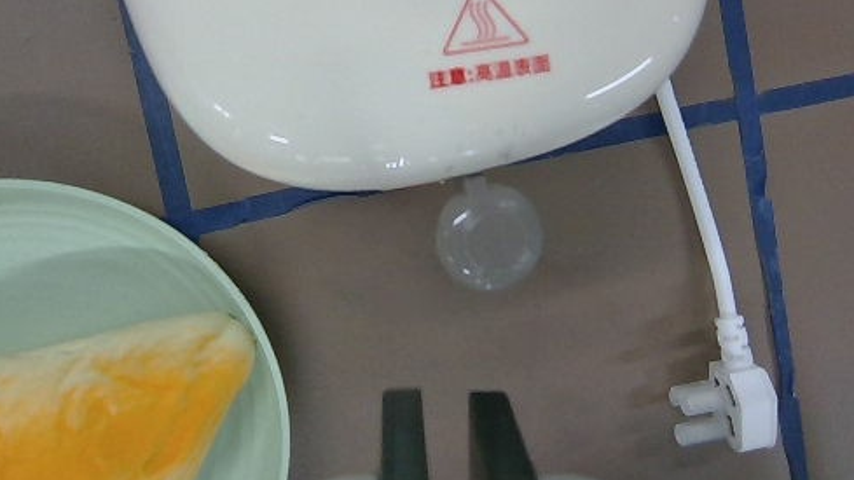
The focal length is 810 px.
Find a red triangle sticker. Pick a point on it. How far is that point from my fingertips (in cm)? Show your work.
Where the fingertips would meet: pixel (447, 448), depth ~ 16.0 cm
Red triangle sticker: pixel (484, 27), depth ~ 16.5 cm
Ahead = object depth - fingertip depth = 16.5 - 16.0 = 0.5 cm
Right of the fingertips ~ 0.8 cm
Down from the fingertips ~ -8.4 cm
Straight-line distance = sqrt(ahead**2 + right**2 + down**2) = sqrt(0.5**2 + 0.8**2 + (-8.4)**2) = 8.5 cm
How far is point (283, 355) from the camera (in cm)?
32.4
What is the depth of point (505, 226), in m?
0.18
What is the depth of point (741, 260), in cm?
34.5
